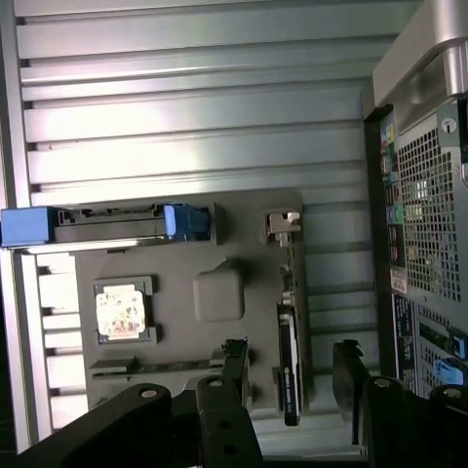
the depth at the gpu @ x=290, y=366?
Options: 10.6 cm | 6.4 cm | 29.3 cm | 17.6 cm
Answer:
29.3 cm
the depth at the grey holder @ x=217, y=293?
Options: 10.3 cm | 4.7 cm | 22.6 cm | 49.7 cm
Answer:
22.6 cm
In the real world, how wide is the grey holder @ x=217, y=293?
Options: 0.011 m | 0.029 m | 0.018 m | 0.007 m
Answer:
0.029 m
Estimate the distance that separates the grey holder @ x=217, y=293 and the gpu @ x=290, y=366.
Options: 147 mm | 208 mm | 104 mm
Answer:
104 mm
